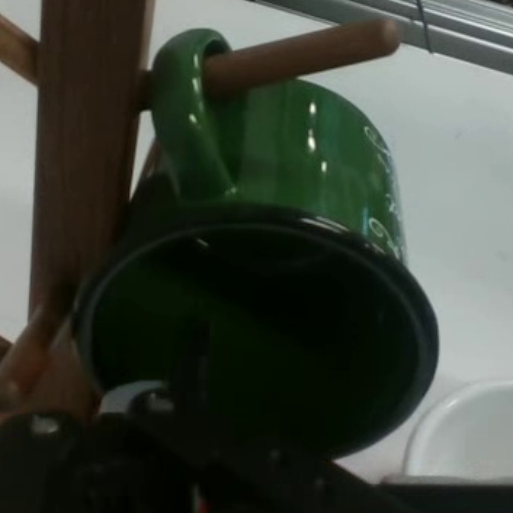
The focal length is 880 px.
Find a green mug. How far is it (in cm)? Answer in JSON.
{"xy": [348, 323], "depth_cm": 25.1}
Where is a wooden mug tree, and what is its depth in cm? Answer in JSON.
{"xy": [86, 64], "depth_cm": 19.8}
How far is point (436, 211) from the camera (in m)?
0.617
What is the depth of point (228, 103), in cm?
22.0
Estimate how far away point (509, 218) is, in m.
0.625
